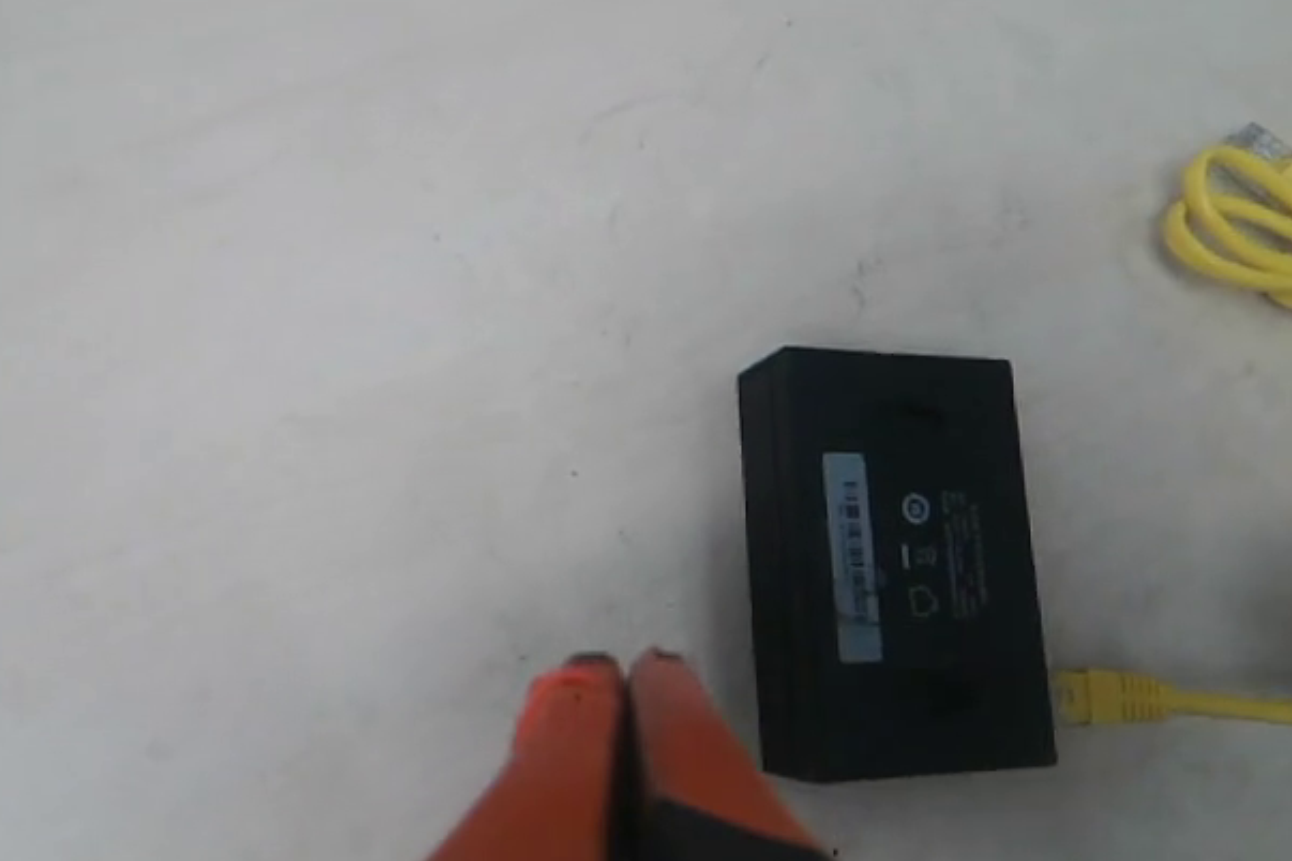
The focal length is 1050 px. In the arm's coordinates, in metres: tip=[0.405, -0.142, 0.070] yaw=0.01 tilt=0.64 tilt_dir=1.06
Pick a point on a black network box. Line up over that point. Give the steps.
Black network box: at (898, 630)
Going straight down, the gripper lands at: (469, 697)
Error right in the picture ≈ 0.076 m
Error up in the picture ≈ 0.012 m
Picture right, in the arm's axes = (cos(yaw), sin(yaw)) = (cos(0.01), sin(0.01)) = (1.000, 0.010)
Picture up, in the arm's axes = (-sin(yaw), cos(yaw)) = (-0.010, 1.000)
Move = error right × picture right + error up × picture up = 0.076 × (1.000, 0.010) + 0.012 × (-0.010, 1.000) = (0.076, 0.013) m
New position = tip + move = (0.405, -0.142) + (0.076, 0.013) = (0.481, -0.129) m
Length of the move = √(0.076² + 0.013²) = 0.077 m
Lined up to begin with (within 0.02 m)? 0.077 ≥ 0.02, so no
